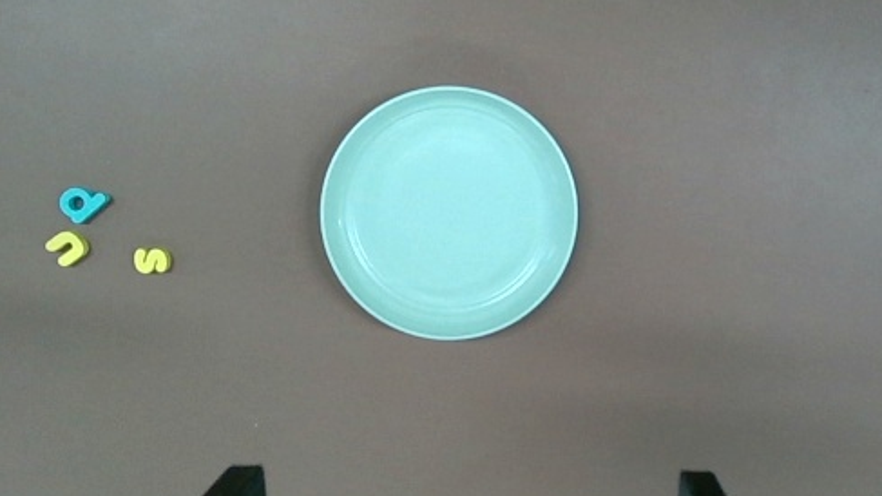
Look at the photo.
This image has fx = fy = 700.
Query: Grasp planning: width of the blue plate?
A) 39.7 cm B) 9.9 cm C) 19.8 cm
Result: C) 19.8 cm
Query: What's the depth of the blue plate in this frame?
A) 124.0 cm B) 83.5 cm C) 37.9 cm D) 56.2 cm
Result: D) 56.2 cm
